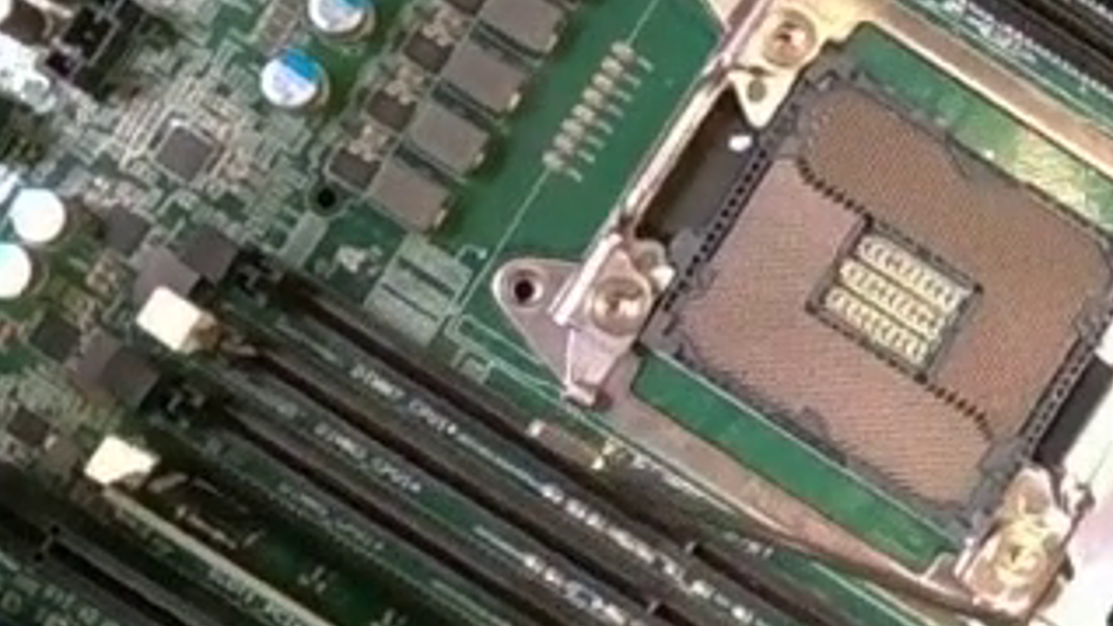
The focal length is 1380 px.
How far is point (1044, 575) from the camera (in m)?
0.202
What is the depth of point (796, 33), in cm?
20.1
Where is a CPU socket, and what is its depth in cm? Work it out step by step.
Position in the image: (897, 306)
Edge pixels: (754, 527), (1038, 86)
Size in pixels = sqrt((1038 - 754)^2 + (527 - 86)^2) = 525 px
Real size: about 7.9 cm
Depth = focal length * real size / size in pixels = 1380 * 7.9 / 525 = 20.8 cm
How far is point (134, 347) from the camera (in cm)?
19.4
